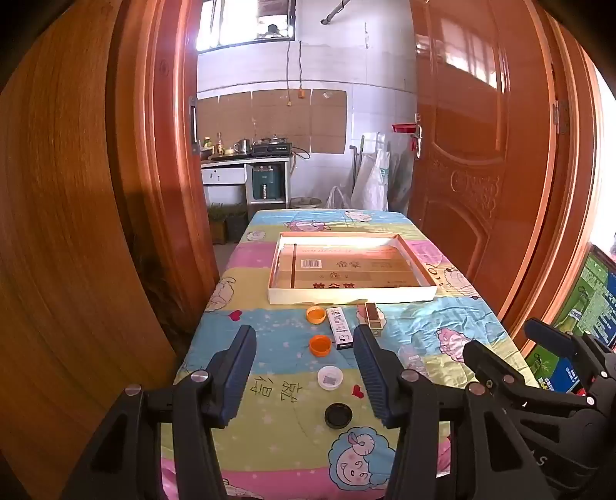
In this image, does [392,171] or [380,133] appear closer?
[392,171]

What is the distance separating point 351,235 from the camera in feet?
1.858

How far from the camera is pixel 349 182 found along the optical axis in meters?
2.184

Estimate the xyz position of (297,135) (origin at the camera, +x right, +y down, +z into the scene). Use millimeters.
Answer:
(-78, -1259, 1983)

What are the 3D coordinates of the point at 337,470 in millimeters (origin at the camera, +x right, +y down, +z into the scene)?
(32, 201, 170)

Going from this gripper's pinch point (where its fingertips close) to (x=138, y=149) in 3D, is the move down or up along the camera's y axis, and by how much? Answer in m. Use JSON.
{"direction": "up", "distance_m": 0.181}

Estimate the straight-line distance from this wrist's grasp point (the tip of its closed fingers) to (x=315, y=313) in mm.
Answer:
241

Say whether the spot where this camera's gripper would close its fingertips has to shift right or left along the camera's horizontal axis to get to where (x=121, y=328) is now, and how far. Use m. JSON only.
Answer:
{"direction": "left", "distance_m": 0.191}

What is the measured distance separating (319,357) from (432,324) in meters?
0.195

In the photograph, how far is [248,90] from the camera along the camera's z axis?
1.729 m

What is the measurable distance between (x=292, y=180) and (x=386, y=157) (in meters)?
0.965

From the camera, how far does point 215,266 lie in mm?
439

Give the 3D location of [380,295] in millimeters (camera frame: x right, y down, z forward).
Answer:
(125, 44, 382)

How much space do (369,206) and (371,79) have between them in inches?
55.03

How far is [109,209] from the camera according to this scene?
0.540ft

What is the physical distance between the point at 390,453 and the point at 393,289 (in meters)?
0.258

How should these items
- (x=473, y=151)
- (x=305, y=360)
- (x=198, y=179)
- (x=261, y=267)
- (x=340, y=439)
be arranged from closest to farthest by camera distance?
(x=340, y=439), (x=305, y=360), (x=198, y=179), (x=261, y=267), (x=473, y=151)

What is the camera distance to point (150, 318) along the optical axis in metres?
0.241

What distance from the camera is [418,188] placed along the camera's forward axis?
1.091 meters

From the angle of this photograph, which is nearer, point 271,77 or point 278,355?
point 278,355

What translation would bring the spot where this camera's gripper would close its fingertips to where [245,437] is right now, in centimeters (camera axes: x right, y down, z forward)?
(-6.4, 14.5, 6.9)

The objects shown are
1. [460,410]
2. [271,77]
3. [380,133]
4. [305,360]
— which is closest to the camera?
[460,410]

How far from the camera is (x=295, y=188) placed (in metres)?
2.200

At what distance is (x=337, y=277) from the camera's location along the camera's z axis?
45.1 centimetres

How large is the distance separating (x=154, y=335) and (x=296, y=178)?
212.7cm

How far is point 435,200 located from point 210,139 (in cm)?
208.5

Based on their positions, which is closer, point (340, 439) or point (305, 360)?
point (340, 439)
